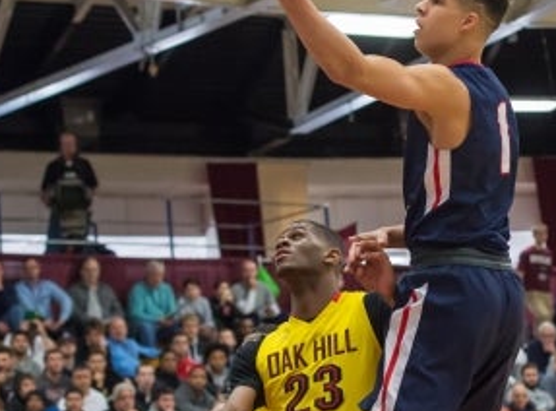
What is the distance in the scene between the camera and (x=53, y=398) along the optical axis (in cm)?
1887

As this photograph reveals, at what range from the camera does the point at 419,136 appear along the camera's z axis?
21.0 ft

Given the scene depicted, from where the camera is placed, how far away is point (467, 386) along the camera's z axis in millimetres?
6286

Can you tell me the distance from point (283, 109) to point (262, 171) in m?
1.10

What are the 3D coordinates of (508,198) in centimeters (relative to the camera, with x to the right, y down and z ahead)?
(78, -2, 652)

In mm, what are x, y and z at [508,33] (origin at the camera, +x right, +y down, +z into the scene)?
(3155, -2347, 26556)

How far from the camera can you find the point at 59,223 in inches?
988

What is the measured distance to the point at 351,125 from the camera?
32.6 m

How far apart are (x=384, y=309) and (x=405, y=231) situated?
746 millimetres

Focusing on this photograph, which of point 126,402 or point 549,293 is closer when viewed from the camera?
point 126,402

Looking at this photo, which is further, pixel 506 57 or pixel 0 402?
pixel 506 57

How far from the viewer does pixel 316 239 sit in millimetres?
7444

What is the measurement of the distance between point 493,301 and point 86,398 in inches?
510

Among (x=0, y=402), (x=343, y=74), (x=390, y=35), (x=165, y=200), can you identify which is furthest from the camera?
(x=165, y=200)

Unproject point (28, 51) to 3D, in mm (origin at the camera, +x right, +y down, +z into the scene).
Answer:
(-3746, -2309, 29399)

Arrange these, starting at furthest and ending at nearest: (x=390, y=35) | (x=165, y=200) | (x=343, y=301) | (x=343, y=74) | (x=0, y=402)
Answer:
(x=165, y=200)
(x=390, y=35)
(x=0, y=402)
(x=343, y=301)
(x=343, y=74)

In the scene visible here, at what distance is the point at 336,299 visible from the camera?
741cm

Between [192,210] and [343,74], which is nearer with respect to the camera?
[343,74]

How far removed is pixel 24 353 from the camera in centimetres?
1969

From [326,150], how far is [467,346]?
86.2 ft

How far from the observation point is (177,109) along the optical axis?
103ft

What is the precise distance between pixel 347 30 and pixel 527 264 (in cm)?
415

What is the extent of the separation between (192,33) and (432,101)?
19690 millimetres
